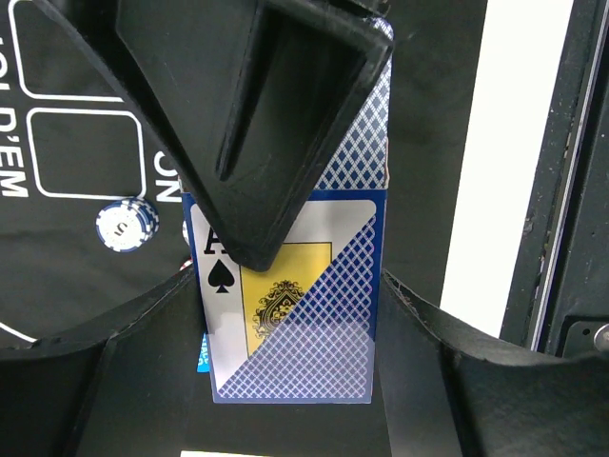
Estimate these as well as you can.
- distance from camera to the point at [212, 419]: 37.0 cm
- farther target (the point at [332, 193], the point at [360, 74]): The point at [332, 193]
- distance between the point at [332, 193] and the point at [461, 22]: 22.6 cm
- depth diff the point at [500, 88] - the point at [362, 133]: 16.3 cm
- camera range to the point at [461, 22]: 26.4 cm
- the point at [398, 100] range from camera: 28.0 cm
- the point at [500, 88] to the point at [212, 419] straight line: 38.9 cm
